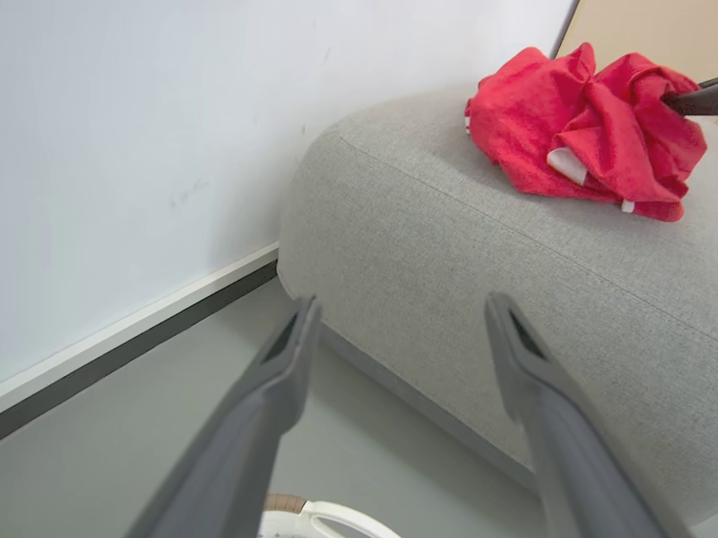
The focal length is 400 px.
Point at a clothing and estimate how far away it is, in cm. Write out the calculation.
Location: (582, 131)
Edge pixels: (468, 100), (706, 148)
Size in pixels = sqrt((706 - 468)^2 + (148 - 100)^2) = 243 px
Real size ≈ 22.3 cm
Depth = focal length * real size / size in pixels = 400 * 22.3 / 243 = 36.7 cm
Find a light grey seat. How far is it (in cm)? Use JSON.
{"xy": [566, 289], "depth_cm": 34.2}
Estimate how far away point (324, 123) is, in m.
0.614
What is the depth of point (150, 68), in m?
0.362
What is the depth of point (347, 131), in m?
0.434
